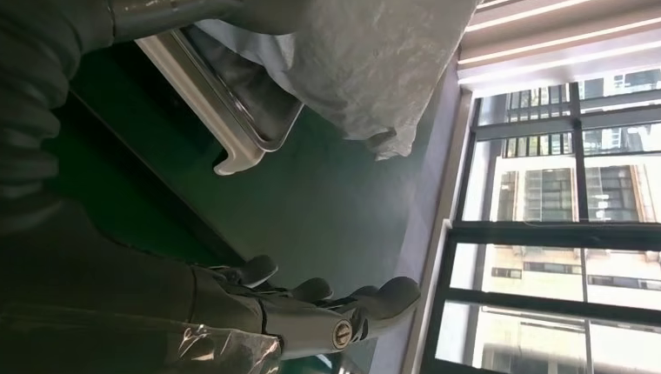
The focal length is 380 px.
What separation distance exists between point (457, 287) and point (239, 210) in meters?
2.30

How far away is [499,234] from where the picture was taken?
243.0 cm

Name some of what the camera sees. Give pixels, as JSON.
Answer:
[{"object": "tray", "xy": [235, 126]}, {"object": "package", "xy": [373, 47]}]

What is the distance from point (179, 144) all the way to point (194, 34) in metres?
0.10

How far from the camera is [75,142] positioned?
0.24 m

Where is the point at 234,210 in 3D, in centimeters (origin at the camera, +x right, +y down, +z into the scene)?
(-8.8, 2.1, 34.0)

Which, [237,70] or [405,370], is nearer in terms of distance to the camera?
[237,70]

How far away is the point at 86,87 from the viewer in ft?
0.77

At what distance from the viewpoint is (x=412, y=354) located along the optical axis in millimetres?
2084

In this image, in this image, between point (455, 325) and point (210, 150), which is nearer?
point (210, 150)

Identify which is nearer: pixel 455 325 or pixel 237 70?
pixel 237 70

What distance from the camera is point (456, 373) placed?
2080 millimetres

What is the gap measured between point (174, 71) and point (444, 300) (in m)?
2.37

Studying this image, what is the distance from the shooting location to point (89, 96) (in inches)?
9.23

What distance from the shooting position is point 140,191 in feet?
0.91

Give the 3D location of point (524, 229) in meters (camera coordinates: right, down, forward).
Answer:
(1.203, 0.262, 2.358)

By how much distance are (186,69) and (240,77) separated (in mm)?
39

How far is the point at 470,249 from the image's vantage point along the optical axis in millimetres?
2518
